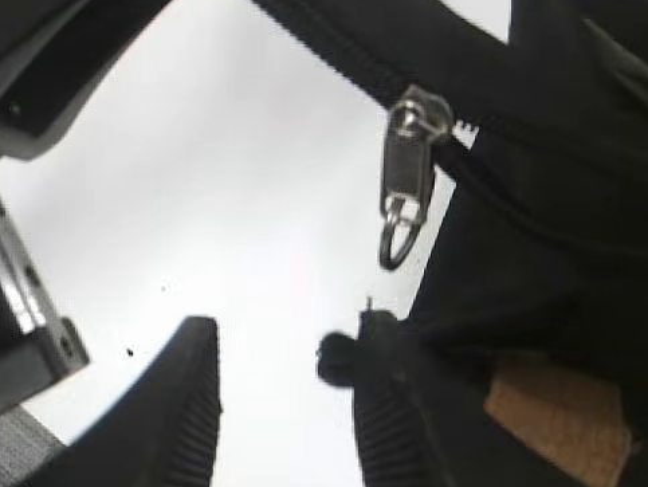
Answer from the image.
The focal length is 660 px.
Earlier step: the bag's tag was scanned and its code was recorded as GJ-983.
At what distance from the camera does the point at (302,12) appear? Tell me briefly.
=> Maybe 105 mm.
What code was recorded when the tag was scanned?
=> The recorded code was GJ-983.
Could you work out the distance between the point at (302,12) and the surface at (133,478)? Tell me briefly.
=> Straight line: 73 mm.
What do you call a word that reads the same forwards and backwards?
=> It's called a palindrome.
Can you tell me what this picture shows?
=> It shows a close-up of a metal zipper pull on dark material, with black ridged gripper fingers below it and a bright white surface behind.
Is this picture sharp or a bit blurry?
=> It's a bit soft and grainy, with a very bright background and deep shadows in the dark areas.
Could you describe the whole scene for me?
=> A silvery zipper pull with a loop at its end hangs from a dark item that fills the upper and right parts of the view. Two black ridged gripper fingers reach in from the bottom, and other dark and metallic parts show at the left edge. Behind them is a bright white surface with a few small dark specks, and a tan patch is visible at the lower right.
